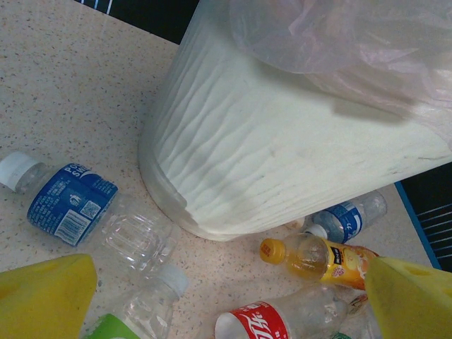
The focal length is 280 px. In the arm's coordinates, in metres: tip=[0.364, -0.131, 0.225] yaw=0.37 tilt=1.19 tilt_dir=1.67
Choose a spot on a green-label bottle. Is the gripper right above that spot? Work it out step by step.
Green-label bottle: at (135, 311)
Spot straight below the gripper: (111, 320)
Gap right in the image ≈ 0.016 m
Gap up in the image ≈ 0.008 m
Image right, in the arm's axes = (cos(yaw), sin(yaw)) = (cos(0.37), sin(0.37)) = (0.932, 0.362)
Image up, in the arm's axes = (-sin(yaw), cos(yaw)) = (-0.362, 0.932)
Move = gap right × image right + gap up × image up = 0.016 × (0.932, 0.362) + 0.008 × (-0.362, 0.932) = (0.012, 0.013) m
Goal = tip + move = (0.364, -0.131) + (0.012, 0.013) = (0.376, -0.118) m
Length of the move = √(0.012² + 0.013²) = 0.018 m
Lined up (within 0.02 m)? 0.018 < 0.02, so yes
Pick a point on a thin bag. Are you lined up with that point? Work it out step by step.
Thin bag: at (353, 42)
Spot straight below the gripper: (111, 320)
Gap right in the image ≈ 0.020 m
Gap up in the image ≈ 0.076 m
Image right, in the arm's axes = (cos(yaw), sin(yaw)) = (cos(0.37), sin(0.37)) = (0.932, 0.362)
Image up, in the arm's axes = (-sin(yaw), cos(yaw)) = (-0.362, 0.932)
Move = gap right × image right + gap up × image up = 0.020 × (0.932, 0.362) + 0.076 × (-0.362, 0.932) = (-0.009, 0.078) m
Goal = tip + move = (0.364, -0.131) + (-0.009, 0.078) = (0.355, -0.053) m
Length of the move = √((-0.009)² + 0.078²) = 0.079 m
Lined up (within 0.02 m)? 0.079 ≥ 0.02, so no
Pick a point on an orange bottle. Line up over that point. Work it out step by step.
Orange bottle: at (318, 258)
Spot straight below the gripper: (111, 320)
Gap right in the image ≈ 0.235 m
Gap up in the image ≈ 0.090 m
Image right, in the arm's axes = (cos(yaw), sin(yaw)) = (cos(0.37), sin(0.37)) = (0.932, 0.362)
Image up, in the arm's axes = (-sin(yaw), cos(yaw)) = (-0.362, 0.932)
Move = gap right × image right + gap up × image up = 0.235 × (0.932, 0.362) + 0.090 × (-0.362, 0.932) = (0.186, 0.169) m
Goal = tip + move = (0.364, -0.131) + (0.186, 0.169) = (0.550, 0.038) m
Length of the move = √(0.186² + 0.169²) = 0.251 m
Already lined up (within 0.02 m)? 0.251 ≥ 0.02, so no
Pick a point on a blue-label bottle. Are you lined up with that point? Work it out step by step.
Blue-label bottle: at (71, 201)
Spot straight below the gripper: (111, 320)
Gap right in the image ≈ -0.053 m
Gap up in the image ≈ 0.079 m
Image right, in the arm's axes = (cos(yaw), sin(yaw)) = (cos(0.37), sin(0.37)) = (0.932, 0.362)
Image up, in the arm's axes = (-sin(yaw), cos(yaw)) = (-0.362, 0.932)
Move = gap right × image right + gap up × image up = -0.053 × (0.932, 0.362) + 0.079 × (-0.362, 0.932) = (-0.078, 0.054) m
Goal = tip + move = (0.364, -0.131) + (-0.078, 0.054) = (0.286, -0.077) m
Length of the move = √((-0.078)² + 0.054²) = 0.095 m
Lined up (within 0.02 m)? 0.095 ≥ 0.02, so no
